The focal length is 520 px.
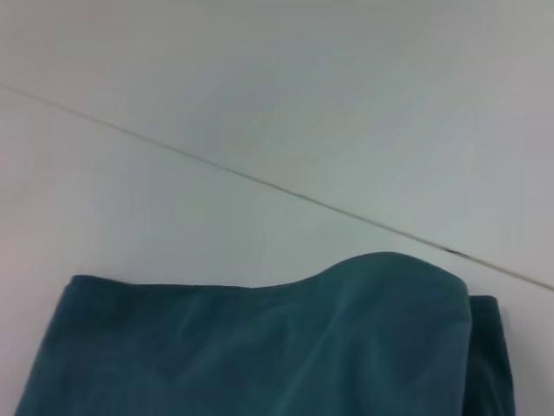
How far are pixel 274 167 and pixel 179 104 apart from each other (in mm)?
112

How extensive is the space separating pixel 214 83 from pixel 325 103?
0.334ft

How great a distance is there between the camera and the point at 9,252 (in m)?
0.367

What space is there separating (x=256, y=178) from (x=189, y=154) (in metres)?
0.061

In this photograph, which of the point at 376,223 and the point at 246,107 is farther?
the point at 246,107

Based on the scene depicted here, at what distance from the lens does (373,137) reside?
1.373 feet

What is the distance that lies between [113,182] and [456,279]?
0.840 ft

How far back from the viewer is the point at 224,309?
1.089ft

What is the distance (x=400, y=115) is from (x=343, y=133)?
0.051 meters

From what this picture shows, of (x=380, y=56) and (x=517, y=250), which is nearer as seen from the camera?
(x=517, y=250)

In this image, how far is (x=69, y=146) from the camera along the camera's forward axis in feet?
1.404

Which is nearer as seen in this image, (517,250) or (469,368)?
(469,368)

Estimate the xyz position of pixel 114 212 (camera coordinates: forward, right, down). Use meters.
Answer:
(0.384, -0.122, 0.002)

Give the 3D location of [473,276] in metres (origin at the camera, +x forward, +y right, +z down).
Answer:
(0.339, 0.123, 0.043)

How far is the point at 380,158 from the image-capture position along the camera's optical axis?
404 mm

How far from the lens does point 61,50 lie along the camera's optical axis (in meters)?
0.507

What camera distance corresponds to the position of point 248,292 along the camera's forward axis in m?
0.339

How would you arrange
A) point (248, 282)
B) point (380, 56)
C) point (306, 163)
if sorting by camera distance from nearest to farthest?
point (248, 282) → point (306, 163) → point (380, 56)

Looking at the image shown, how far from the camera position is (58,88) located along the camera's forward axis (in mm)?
473

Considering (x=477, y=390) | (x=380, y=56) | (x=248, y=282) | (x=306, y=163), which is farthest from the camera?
(x=380, y=56)

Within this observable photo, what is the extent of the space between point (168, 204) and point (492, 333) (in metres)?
0.233

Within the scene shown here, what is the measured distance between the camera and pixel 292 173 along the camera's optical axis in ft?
1.310

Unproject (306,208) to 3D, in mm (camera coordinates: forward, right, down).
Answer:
(378, 18, -1)
